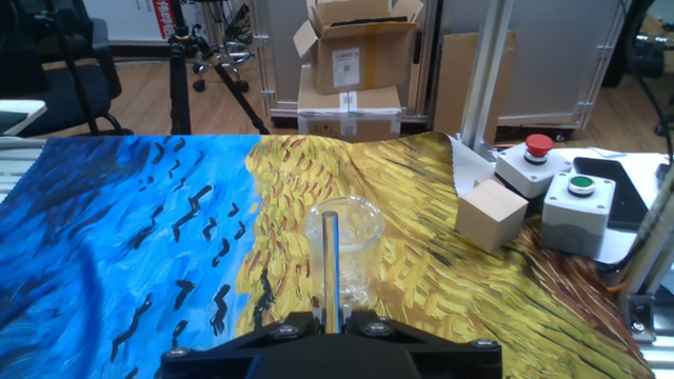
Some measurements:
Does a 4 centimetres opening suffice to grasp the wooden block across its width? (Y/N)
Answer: N
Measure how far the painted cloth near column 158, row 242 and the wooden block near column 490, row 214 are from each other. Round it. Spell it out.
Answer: forty-two centimetres
